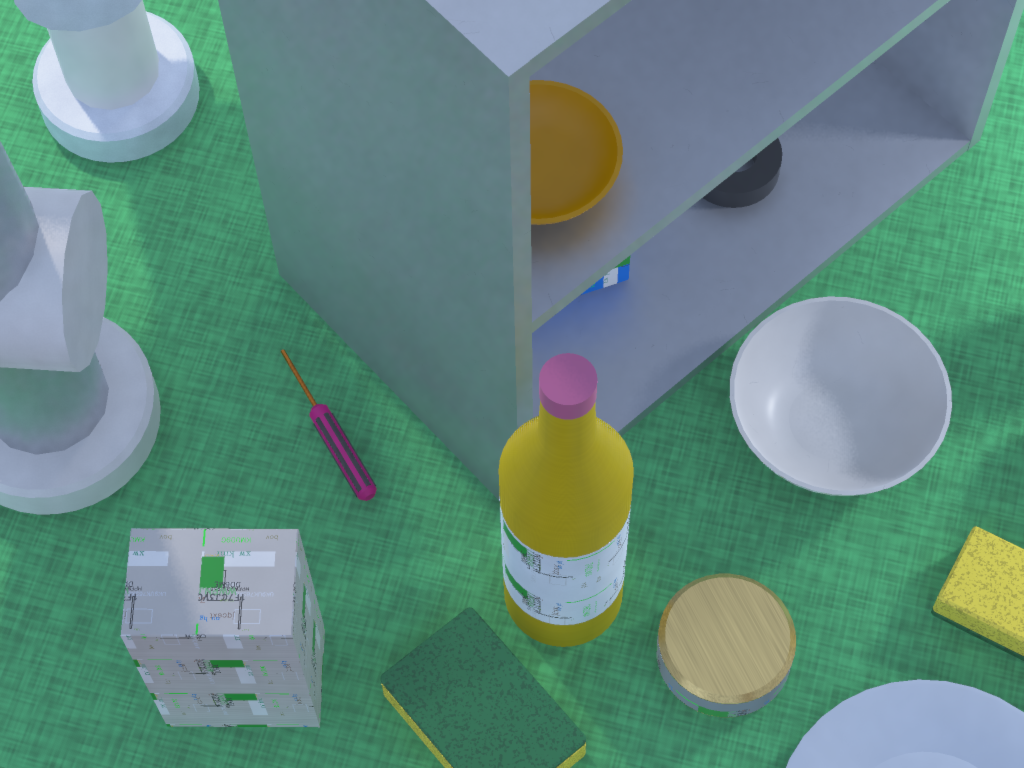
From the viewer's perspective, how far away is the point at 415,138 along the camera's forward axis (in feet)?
3.565

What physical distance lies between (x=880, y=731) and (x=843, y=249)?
34.5 centimetres

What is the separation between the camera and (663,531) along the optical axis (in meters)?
1.387

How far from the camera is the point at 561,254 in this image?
3.885 ft

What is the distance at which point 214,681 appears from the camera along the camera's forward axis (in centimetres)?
125.3

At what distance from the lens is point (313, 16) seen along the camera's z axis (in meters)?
1.091

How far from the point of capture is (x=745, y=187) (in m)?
1.466

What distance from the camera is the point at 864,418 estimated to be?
1417 mm

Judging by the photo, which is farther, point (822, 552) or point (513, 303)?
point (822, 552)

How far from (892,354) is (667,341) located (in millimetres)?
149

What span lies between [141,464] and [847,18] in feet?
1.763

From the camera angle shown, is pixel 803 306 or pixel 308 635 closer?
pixel 308 635

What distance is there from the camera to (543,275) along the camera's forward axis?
3.866ft

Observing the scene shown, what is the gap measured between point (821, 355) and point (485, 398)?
272 millimetres

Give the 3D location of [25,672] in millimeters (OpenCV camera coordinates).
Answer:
(-307, 182, 1349)

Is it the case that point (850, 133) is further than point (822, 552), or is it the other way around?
point (850, 133)

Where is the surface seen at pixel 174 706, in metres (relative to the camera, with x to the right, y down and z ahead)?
(-0.204, 0.195, 1.296)
